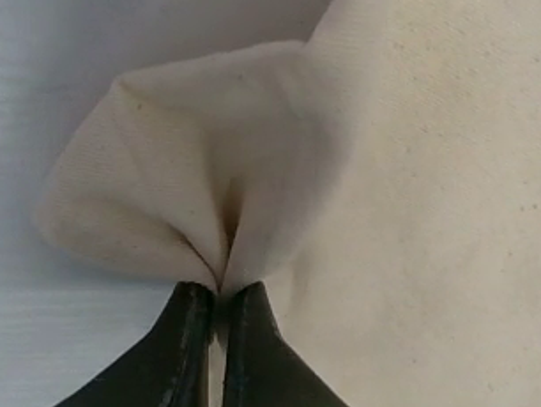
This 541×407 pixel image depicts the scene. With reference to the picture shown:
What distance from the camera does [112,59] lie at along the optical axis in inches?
4.81

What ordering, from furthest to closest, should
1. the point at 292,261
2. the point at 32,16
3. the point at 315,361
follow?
the point at 315,361
the point at 292,261
the point at 32,16

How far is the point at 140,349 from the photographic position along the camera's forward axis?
0.100 metres

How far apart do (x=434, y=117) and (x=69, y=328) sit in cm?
9.1

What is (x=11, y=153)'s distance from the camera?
0.420ft

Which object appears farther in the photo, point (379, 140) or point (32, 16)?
point (379, 140)

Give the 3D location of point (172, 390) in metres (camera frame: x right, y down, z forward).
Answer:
(-0.012, 0.023, 0.085)

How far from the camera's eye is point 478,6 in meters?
0.130

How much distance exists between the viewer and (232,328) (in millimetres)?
111

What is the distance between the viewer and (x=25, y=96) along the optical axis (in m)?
0.123

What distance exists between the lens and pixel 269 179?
14.0cm

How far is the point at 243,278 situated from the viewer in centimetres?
14.5

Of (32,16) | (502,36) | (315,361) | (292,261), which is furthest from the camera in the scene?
(315,361)

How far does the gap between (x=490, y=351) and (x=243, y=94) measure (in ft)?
0.350

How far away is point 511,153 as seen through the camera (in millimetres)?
152

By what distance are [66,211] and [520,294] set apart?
11.5cm

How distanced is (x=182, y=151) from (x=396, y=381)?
94mm

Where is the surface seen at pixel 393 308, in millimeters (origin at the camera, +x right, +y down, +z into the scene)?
(30, 26, 172)

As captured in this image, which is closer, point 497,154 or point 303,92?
point 303,92

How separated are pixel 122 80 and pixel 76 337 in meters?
0.064

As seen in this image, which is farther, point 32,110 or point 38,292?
point 38,292

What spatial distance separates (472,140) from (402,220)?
0.023 meters

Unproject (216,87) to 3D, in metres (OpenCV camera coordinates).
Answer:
(-0.010, -0.021, 0.127)
